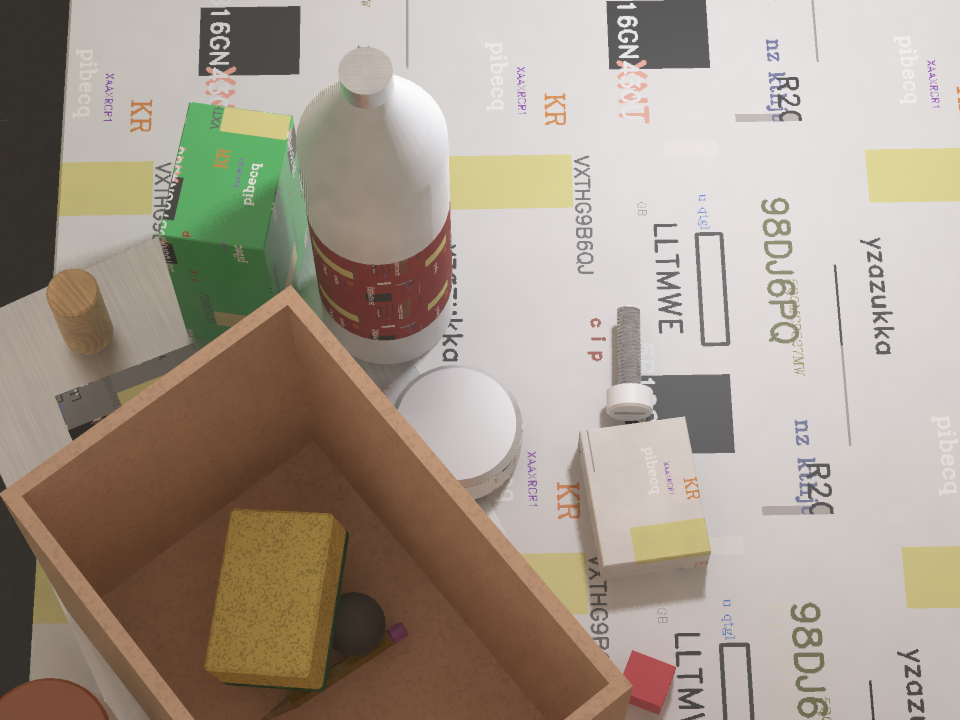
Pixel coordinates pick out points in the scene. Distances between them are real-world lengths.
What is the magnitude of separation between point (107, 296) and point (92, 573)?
21.6 cm

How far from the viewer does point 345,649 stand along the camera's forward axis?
1423 millimetres

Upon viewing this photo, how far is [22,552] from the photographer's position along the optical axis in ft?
7.73

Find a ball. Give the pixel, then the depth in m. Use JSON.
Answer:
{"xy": [358, 624], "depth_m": 1.417}

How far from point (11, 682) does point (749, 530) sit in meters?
1.06

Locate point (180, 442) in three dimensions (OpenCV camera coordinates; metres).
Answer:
(-0.176, 0.048, 1.359)

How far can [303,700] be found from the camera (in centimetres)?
143.5

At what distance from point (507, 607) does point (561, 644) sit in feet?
0.22

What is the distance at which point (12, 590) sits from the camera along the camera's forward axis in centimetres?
234.0

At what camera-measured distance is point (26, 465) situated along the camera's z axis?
4.943 ft

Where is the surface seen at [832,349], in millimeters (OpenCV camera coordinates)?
(235, -7, 1539)

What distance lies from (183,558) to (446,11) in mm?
440

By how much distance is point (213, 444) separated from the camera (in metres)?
1.40

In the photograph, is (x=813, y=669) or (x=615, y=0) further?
(x=615, y=0)

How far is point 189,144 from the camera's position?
142.2cm

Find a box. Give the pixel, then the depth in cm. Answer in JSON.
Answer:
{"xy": [643, 498], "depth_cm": 146.9}

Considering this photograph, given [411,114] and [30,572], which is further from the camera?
[30,572]

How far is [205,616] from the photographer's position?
1.46 meters
